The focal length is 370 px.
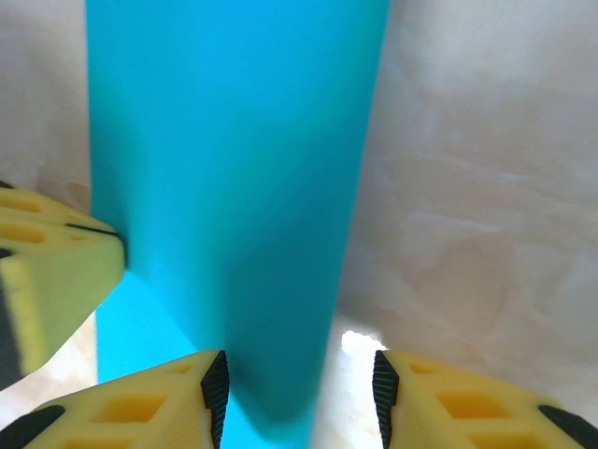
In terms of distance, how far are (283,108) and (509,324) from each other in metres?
0.079

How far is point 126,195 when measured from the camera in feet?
0.383

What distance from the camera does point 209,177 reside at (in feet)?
0.348

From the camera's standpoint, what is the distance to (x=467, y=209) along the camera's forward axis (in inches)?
3.43

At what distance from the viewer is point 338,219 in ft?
0.319

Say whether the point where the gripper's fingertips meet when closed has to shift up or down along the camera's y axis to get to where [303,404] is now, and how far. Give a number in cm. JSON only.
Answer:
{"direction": "down", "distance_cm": 2.0}

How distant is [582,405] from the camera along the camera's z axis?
8.9 cm

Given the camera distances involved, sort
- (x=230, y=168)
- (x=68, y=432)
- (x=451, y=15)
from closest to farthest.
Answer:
(x=68, y=432) → (x=451, y=15) → (x=230, y=168)

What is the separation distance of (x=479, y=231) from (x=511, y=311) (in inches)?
0.86

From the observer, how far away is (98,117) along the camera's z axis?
0.113 metres

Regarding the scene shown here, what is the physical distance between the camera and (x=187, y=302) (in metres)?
0.119

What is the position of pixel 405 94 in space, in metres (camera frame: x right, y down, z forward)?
(0.025, -0.031, 0.085)

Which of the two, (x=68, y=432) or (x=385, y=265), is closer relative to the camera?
(x=68, y=432)

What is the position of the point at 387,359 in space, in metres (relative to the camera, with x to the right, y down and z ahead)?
(0.020, 0.030, 0.084)

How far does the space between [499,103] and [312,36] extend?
46 millimetres

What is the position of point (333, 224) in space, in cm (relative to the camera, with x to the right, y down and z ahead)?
(0.9, -0.1, 9.8)

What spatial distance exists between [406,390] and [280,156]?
6.3 cm

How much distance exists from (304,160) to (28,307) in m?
0.076

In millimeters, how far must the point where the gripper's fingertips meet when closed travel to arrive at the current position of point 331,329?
16

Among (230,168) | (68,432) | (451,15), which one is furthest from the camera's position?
(230,168)

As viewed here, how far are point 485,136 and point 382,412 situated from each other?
7.0cm

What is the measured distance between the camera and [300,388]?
11.3 cm

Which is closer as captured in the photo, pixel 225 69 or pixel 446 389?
pixel 446 389

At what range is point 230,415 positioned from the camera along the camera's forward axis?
0.125 metres

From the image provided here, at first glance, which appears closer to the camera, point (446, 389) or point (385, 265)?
point (446, 389)

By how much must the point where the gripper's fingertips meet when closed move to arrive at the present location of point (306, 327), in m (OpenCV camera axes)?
(0.001, -0.006, 0.015)

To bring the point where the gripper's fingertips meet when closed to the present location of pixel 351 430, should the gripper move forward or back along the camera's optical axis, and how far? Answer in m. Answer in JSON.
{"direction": "forward", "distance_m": 0.018}
